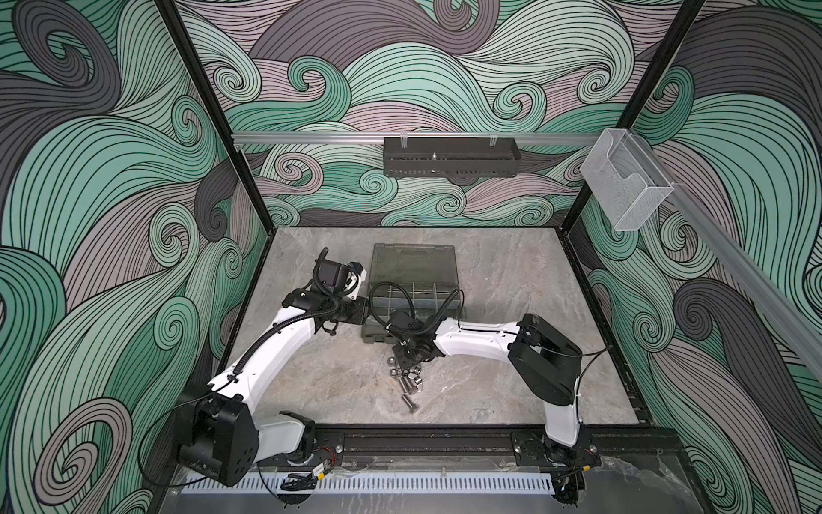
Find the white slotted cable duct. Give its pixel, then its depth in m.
(531, 483), 0.709 m
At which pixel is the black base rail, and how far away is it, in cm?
(617, 445), 75.4 cm
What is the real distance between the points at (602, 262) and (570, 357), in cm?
70.1
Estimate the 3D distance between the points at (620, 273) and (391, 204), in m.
0.801
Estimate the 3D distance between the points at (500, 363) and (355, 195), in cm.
76.2
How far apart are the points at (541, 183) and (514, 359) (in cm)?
83.9
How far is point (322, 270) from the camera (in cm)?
64.5
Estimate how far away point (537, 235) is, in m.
1.223
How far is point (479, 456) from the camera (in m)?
0.744
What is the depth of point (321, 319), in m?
0.585
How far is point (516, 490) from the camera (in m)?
0.706
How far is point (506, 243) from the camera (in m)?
1.193
